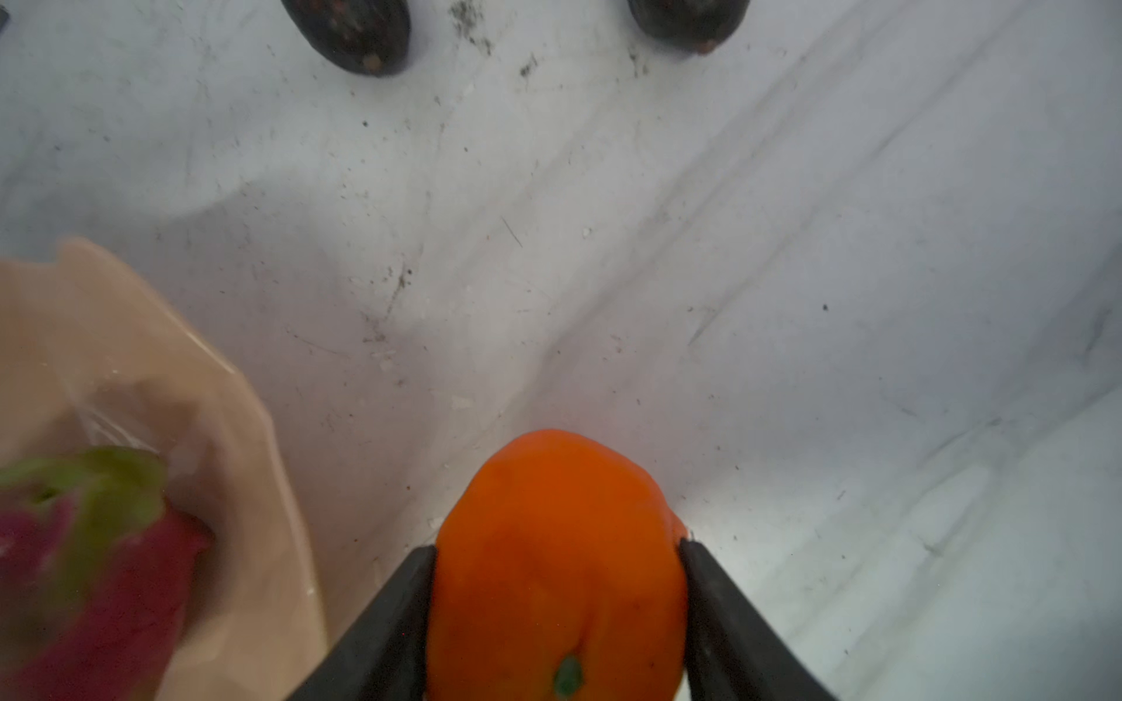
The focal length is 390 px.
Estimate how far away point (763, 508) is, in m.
0.145
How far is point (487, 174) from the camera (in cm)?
16.2
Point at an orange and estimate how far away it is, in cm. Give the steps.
Position in the image: (558, 580)
Opposite edges: (435, 565), (681, 565)
Apparent size = 681 - 435 = 246 px
True size ~ 4.9 cm
Depth = focal length * true size / apparent size = 390 * 4.9 / 246 = 7.8 cm
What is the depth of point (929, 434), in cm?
14.0
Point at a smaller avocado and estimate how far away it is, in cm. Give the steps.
Position in the image: (691, 25)
Opposite edges: (640, 27), (737, 27)
Apparent size = 737 - 640 = 97 px
True size ~ 3.2 cm
Depth = focal length * true size / apparent size = 390 * 3.2 / 97 = 12.9 cm
